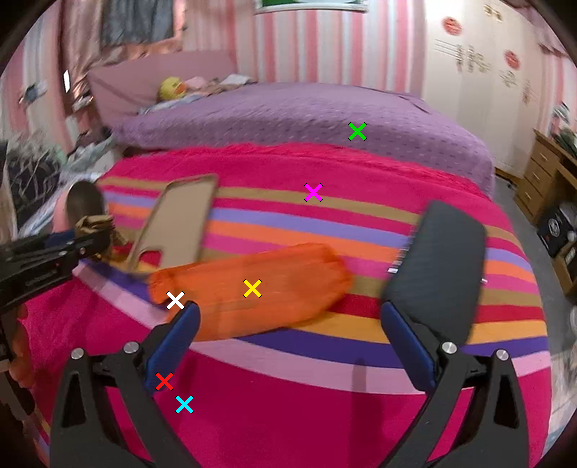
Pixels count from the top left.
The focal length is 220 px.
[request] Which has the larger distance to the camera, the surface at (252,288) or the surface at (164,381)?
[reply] The surface at (252,288).
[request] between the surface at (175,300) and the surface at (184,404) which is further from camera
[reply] The surface at (175,300).
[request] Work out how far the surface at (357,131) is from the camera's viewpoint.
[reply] Approximately 71.5 centimetres.
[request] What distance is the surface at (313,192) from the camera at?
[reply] Approximately 23.2 centimetres.
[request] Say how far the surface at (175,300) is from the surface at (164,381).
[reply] Approximately 9.1 centimetres.
